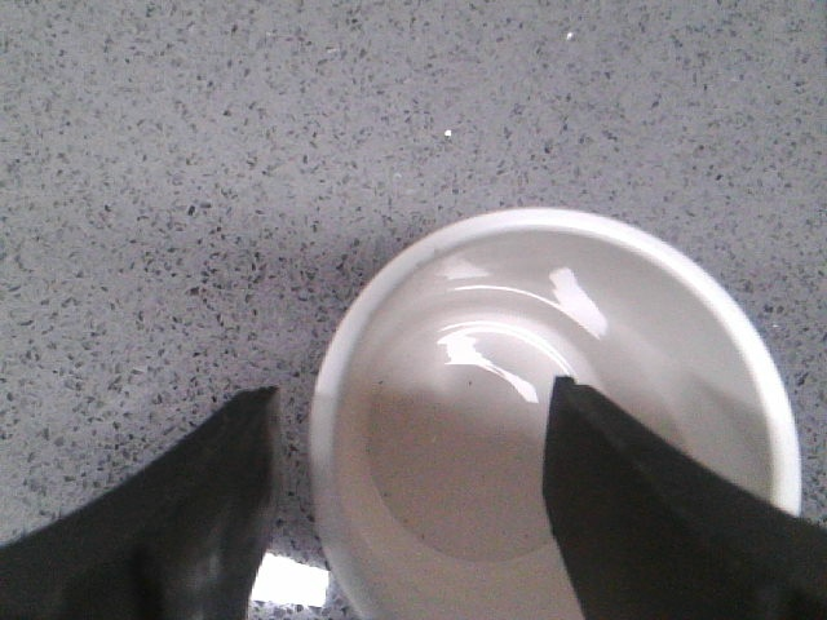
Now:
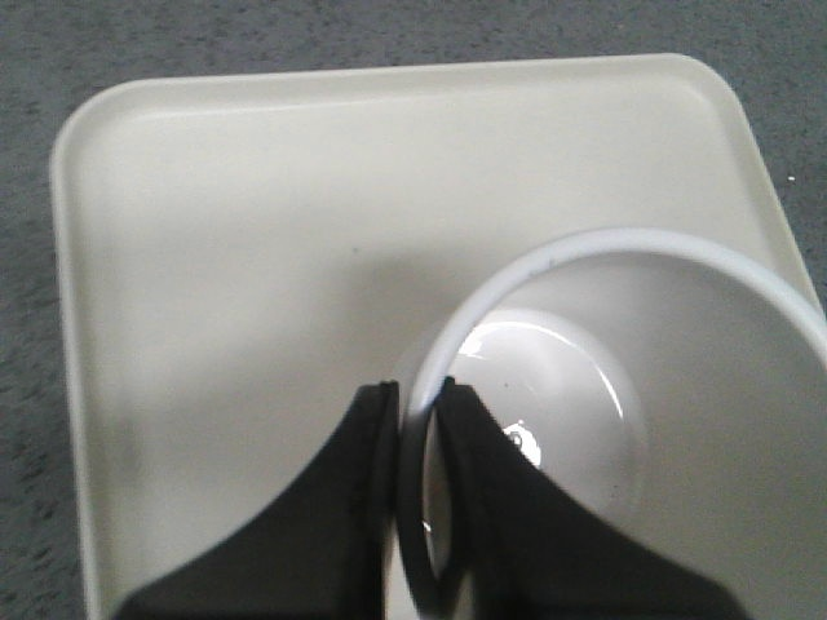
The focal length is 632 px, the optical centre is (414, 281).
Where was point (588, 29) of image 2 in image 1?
out of view
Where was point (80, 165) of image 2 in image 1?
out of view
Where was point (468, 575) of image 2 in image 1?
on the gripper
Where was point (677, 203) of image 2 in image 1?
out of view
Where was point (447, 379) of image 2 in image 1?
on the gripper
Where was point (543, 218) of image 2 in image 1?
out of view
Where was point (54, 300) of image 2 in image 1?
out of view
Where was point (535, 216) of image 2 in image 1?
out of view
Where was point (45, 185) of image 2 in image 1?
out of view
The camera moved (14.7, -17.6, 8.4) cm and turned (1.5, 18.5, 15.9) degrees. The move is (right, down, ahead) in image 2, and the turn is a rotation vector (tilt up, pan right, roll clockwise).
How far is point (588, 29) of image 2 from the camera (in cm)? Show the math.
In image 1: out of view, so can't triangulate
Estimated depth ≈ 32.0 cm
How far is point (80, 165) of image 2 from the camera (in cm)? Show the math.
In image 1: out of view, so can't triangulate
Estimated depth ≈ 22.2 cm
